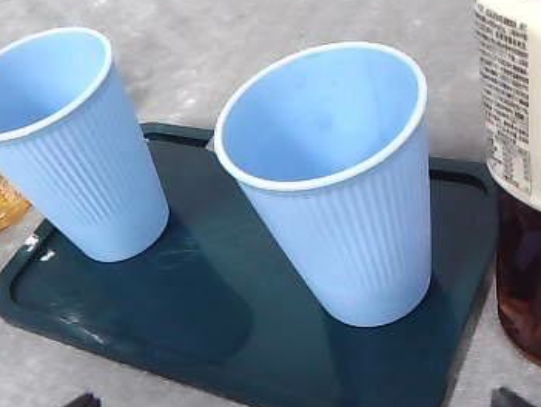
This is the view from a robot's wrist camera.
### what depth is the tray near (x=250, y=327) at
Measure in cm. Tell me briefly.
It's roughly 34 cm from the lens.

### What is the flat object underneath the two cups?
It is a tray with a raised rim.

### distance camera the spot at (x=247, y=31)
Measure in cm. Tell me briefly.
That's 52 cm.

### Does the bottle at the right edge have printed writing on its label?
Yes, there is printed writing on the bottle's label.

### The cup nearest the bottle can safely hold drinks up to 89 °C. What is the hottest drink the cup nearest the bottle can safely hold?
89 °C

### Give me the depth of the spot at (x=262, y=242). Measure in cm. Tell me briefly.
It's roughly 37 cm from the lens.

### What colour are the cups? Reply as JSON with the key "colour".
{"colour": "light blue"}

